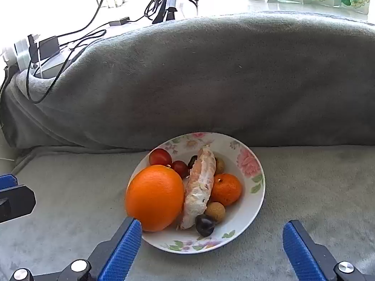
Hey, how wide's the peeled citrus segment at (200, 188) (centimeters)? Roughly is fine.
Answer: 3 cm
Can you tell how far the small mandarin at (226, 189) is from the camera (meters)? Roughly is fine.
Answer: 0.25 m
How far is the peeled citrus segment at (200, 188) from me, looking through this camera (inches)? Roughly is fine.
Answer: 10 in
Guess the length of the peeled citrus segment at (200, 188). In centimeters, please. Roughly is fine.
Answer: 10 cm
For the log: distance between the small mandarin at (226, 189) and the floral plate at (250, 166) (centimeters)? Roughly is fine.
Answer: 5 cm
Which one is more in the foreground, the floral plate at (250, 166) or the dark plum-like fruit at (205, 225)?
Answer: The dark plum-like fruit
